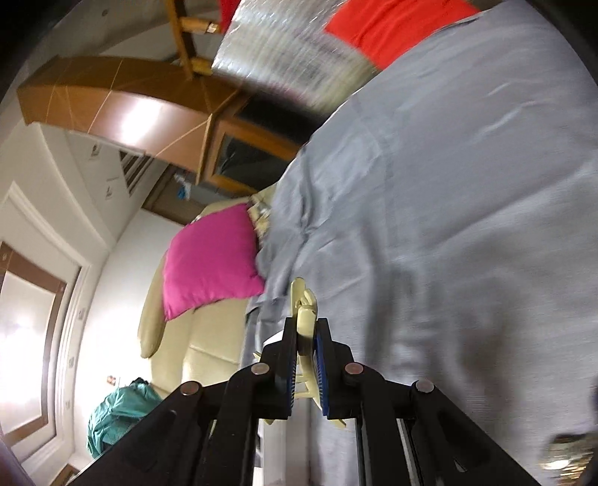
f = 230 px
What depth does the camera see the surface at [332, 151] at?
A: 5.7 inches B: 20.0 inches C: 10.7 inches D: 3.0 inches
B
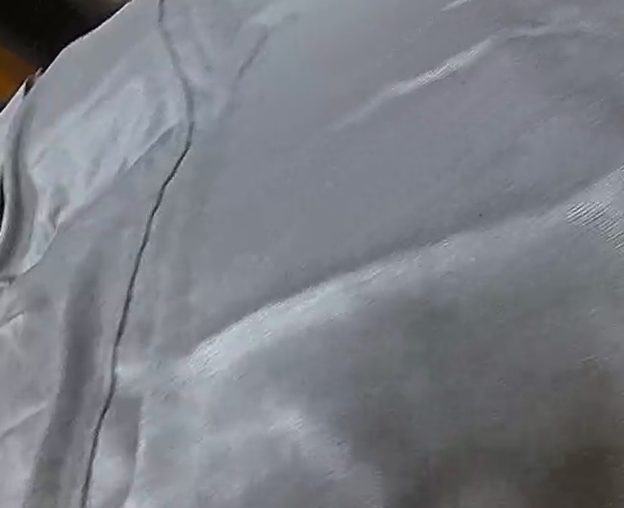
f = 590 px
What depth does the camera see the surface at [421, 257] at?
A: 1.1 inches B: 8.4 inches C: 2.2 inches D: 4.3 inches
B
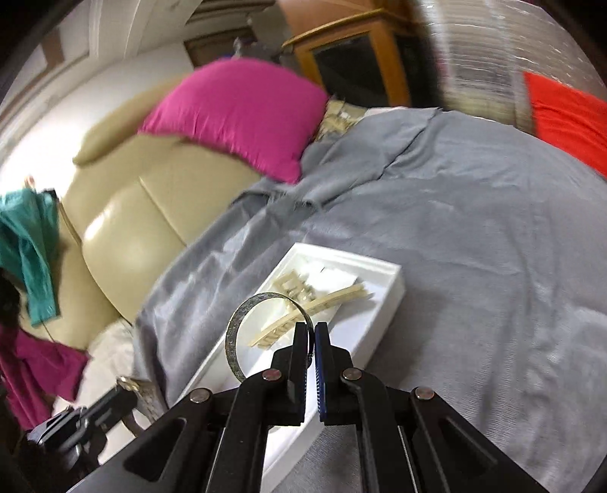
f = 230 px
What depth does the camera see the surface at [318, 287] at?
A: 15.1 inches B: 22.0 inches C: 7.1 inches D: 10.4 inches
D
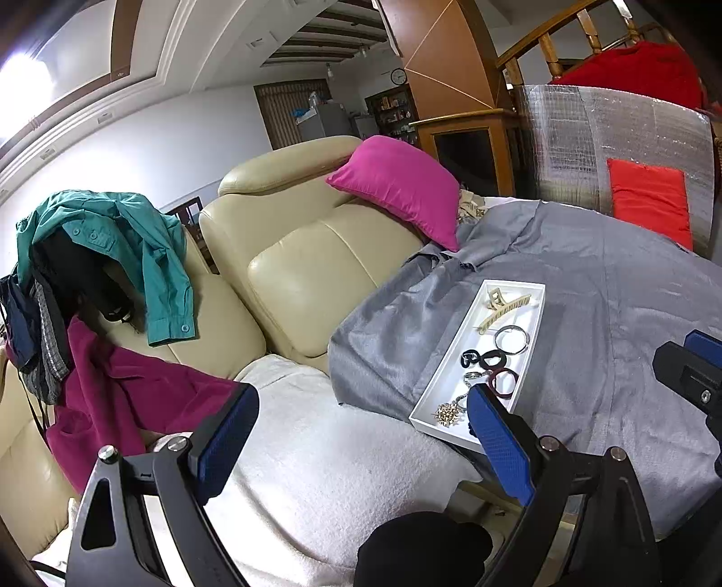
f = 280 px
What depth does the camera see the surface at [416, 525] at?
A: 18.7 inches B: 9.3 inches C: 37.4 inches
B
